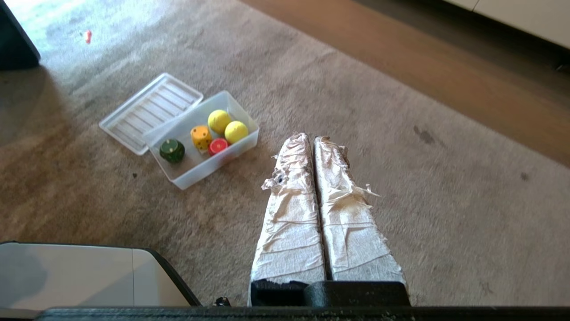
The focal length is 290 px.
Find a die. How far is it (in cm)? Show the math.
Location: (201, 134)
Edges: (197, 125), (206, 150)
Size in pixels = sqrt((206 - 197)^2 + (150 - 125)^2) = 27 px
Actual size: about 7.3 cm
Depth = focal length * actual size / size in pixels = 290 * 7.3 / 27 = 78.4 cm
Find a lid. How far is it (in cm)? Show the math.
Location: (167, 98)
Edges: (118, 141), (182, 82)
Size in pixels = sqrt((182 - 118)^2 + (141 - 82)^2) = 87 px
Actual size: about 27.5 cm
Depth = focal length * actual size / size in pixels = 290 * 27.5 / 87 = 91.7 cm
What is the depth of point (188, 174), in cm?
71.2
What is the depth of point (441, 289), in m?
0.67
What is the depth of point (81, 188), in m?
0.77
